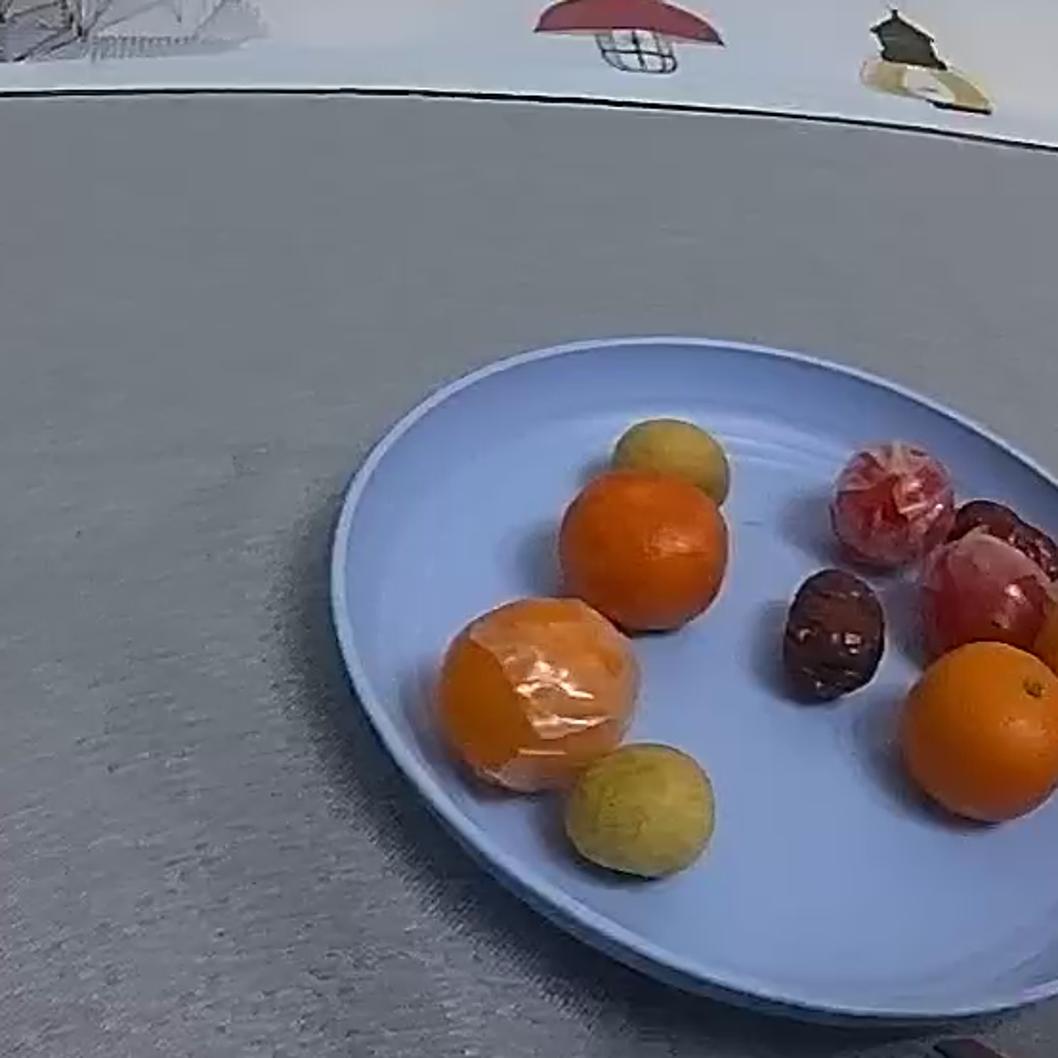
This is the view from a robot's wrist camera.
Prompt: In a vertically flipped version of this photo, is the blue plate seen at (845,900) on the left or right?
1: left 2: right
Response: 2

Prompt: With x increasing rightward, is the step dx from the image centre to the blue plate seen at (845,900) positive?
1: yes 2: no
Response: 1

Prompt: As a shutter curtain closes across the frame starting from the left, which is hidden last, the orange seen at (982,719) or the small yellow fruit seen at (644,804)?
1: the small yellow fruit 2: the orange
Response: 2

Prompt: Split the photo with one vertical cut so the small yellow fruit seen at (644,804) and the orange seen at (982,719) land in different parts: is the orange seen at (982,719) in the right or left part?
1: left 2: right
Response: 2

